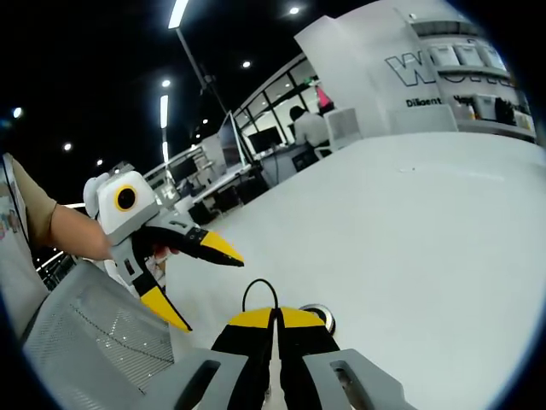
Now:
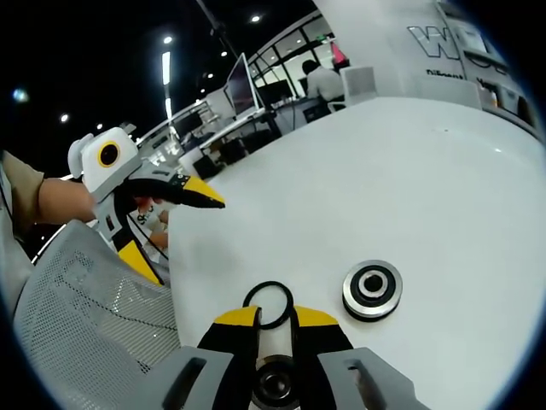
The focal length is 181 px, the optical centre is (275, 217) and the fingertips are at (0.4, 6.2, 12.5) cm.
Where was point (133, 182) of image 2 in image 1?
[150, 229]
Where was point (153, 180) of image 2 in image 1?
[170, 231]
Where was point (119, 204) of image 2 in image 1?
[137, 249]
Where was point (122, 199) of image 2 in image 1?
[139, 244]
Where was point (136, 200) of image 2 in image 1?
[152, 247]
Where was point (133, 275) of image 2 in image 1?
[139, 312]
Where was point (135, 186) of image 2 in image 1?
[151, 233]
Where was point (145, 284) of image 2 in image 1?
[149, 321]
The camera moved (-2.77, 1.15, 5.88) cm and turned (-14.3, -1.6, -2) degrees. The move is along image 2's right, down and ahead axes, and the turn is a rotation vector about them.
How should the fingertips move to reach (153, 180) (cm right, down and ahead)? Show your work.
Match in image 1: (170, 231)
Lens distortion: too large to triangulate
Depth ≈ 16.5 cm
Right of the camera ≈ -13.5 cm
Down from the camera ≈ -4.1 cm
From the fingertips = (right, down, depth) - fingertips = (-13.5, -4.1, 16.5) - (0.4, 6.2, 12.5) = (-13.9, -10.3, 4.0) cm
Between the fingers? no
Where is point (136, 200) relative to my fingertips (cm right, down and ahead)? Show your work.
Match in image 1: (152, 247)
Lens distortion: too large to triangulate
Depth ≈ 19.9 cm
Right of the camera ≈ -19.5 cm
Down from the camera ≈ -2.5 cm
From the fingertips = (right, down, depth) - fingertips = (-19.5, -2.5, 19.9) - (0.4, 6.2, 12.5) = (-19.9, -8.7, 7.4) cm
Between the fingers? no
